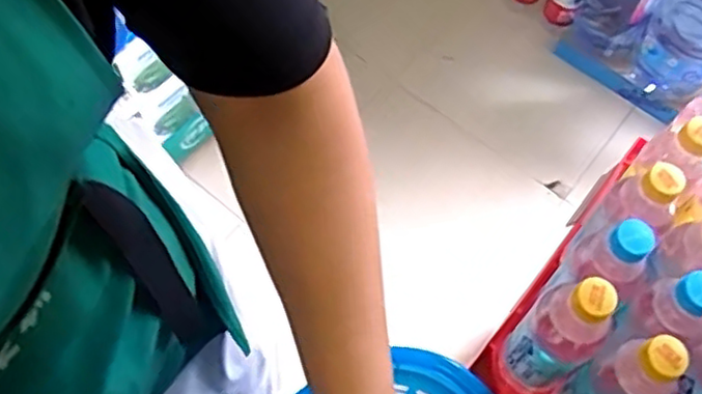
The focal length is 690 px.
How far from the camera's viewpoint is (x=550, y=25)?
1646 mm

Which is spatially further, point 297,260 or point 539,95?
point 539,95

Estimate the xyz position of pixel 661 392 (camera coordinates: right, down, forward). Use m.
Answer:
(0.227, 0.143, 0.493)

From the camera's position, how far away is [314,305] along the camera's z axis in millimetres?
397

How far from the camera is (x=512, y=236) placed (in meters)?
1.58

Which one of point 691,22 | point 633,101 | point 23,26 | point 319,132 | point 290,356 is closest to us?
point 23,26

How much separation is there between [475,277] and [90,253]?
125.9 centimetres

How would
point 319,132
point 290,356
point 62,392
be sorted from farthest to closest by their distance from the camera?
1. point 290,356
2. point 62,392
3. point 319,132

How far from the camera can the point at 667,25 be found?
4.934ft

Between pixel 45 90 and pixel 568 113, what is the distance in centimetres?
145.7

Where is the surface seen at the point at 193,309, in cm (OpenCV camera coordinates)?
(-13.6, 9.7, 61.9)

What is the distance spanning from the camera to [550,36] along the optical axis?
5.407ft

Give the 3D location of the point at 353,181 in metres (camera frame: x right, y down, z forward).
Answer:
(0.002, -0.008, 0.379)

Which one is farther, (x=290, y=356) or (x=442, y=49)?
(x=442, y=49)

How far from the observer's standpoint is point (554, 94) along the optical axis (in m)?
1.59

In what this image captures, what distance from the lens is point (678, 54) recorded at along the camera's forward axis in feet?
4.56

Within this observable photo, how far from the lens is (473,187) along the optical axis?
5.310ft

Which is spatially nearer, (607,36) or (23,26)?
(23,26)

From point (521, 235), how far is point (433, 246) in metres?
0.22

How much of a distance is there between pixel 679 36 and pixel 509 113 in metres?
0.41

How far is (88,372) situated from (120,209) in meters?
0.13

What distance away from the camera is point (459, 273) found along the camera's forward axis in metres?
1.65

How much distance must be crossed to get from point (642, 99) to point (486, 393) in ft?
3.91
